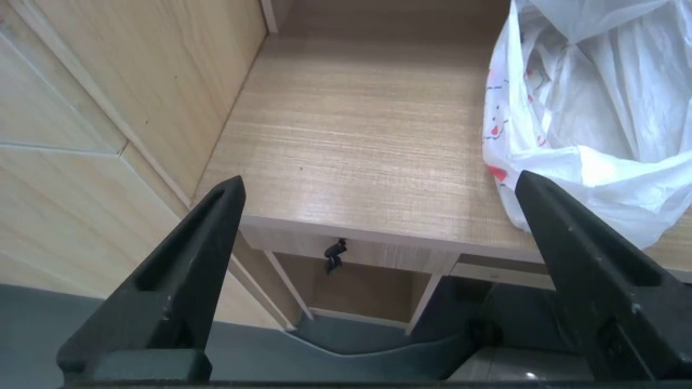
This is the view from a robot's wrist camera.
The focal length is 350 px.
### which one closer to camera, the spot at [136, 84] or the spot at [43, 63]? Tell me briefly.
The spot at [43, 63].

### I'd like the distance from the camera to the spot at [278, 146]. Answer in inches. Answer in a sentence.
The camera is 16.4 inches from the spot at [278, 146].

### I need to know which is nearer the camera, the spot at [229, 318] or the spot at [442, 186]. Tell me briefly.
Looks like the spot at [442, 186].

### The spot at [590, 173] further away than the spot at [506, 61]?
no

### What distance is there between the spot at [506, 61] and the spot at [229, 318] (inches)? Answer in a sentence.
I get 30.4 inches.

